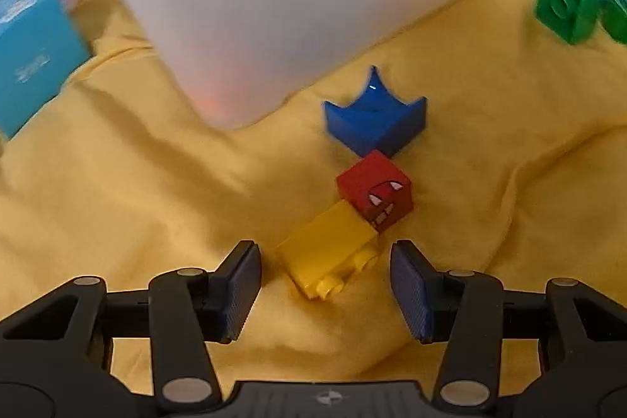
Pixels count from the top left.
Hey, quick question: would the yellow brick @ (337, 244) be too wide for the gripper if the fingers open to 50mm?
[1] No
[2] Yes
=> [1] No
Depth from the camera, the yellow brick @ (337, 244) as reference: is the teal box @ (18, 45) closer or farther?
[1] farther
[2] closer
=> [1] farther
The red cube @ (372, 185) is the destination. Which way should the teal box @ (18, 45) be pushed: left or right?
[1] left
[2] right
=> [2] right
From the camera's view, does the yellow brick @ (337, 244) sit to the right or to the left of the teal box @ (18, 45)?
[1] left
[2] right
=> [2] right
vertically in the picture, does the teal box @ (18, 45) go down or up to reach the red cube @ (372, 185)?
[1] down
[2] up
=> [1] down
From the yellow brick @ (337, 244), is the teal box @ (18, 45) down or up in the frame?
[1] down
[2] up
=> [2] up
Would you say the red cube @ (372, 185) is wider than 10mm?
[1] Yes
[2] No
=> [1] Yes
